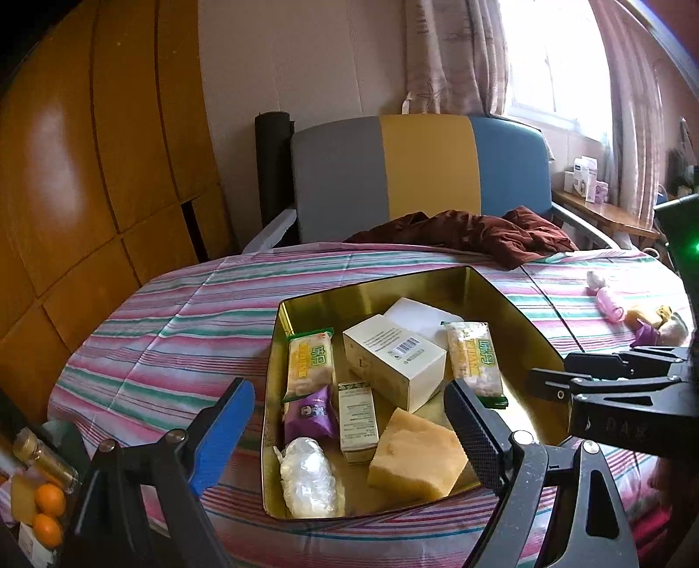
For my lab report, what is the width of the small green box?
32 mm
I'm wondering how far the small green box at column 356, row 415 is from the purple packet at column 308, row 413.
42 mm
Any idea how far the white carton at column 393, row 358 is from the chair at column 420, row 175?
911 mm
